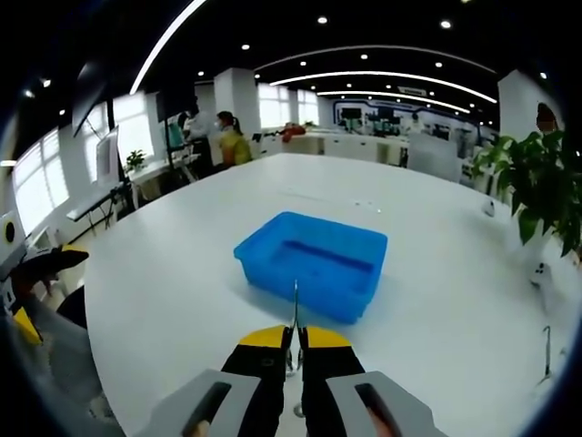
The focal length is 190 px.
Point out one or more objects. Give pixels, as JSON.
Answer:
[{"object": "tweezers", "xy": [296, 309]}]

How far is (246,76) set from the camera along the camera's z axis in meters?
3.055

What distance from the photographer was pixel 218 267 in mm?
283

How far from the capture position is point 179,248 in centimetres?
32.7

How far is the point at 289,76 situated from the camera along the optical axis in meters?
4.044

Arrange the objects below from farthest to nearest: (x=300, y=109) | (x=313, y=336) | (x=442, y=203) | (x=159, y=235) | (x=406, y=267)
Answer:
(x=300, y=109) > (x=442, y=203) > (x=159, y=235) > (x=406, y=267) > (x=313, y=336)

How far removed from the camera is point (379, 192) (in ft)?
1.694

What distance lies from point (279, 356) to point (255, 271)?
0.165m

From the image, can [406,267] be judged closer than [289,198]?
Yes

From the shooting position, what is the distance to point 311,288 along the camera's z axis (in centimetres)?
19.0

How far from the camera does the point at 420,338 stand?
0.516ft

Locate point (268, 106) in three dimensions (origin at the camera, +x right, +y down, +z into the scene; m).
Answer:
(-0.736, -3.690, 4.771)

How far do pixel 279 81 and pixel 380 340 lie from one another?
239.46 inches

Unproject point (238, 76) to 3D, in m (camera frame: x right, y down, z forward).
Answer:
(-1.141, -3.223, 2.904)

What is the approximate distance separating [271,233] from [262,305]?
0.362 ft

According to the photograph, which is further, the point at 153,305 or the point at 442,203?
the point at 442,203

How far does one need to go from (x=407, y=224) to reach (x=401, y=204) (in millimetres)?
110

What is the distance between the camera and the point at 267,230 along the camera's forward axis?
28.1cm
